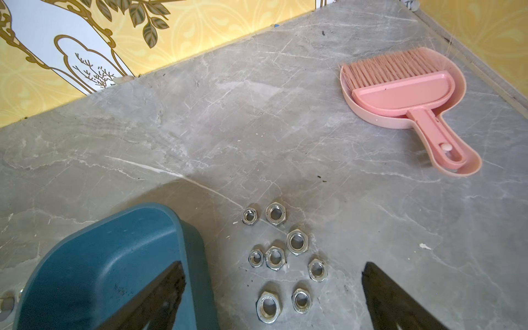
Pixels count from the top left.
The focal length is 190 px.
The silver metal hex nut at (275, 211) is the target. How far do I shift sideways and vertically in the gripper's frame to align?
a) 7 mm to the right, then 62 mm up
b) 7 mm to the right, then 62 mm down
b)
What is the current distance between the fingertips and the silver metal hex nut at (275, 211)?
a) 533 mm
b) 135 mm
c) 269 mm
b)
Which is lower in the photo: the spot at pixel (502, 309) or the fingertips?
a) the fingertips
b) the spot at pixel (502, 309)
b)
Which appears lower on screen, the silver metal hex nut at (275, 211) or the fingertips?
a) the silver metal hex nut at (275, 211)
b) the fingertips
b)
